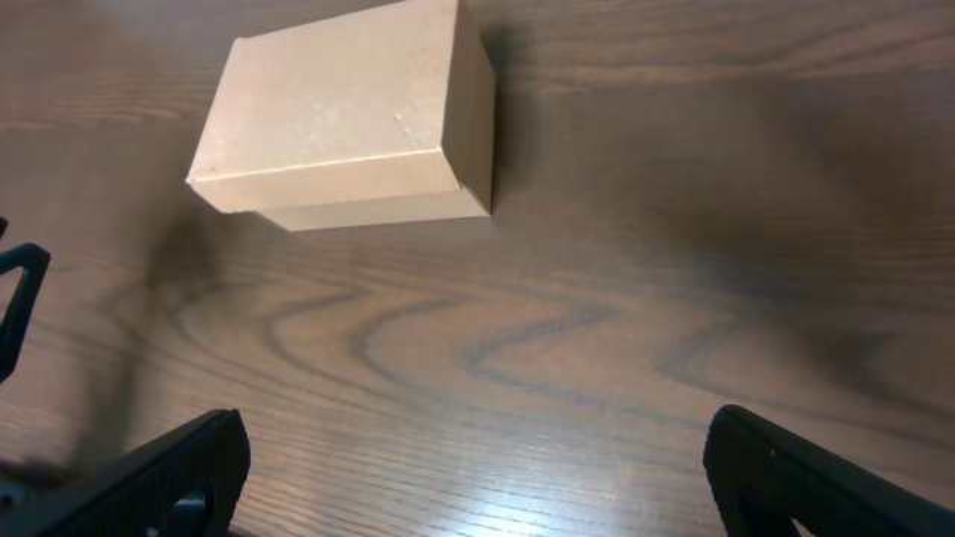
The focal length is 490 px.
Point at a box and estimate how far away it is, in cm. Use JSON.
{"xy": [346, 142], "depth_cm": 30.5}
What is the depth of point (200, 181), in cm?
33.6
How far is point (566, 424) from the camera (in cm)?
32.5
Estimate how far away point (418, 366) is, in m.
0.37
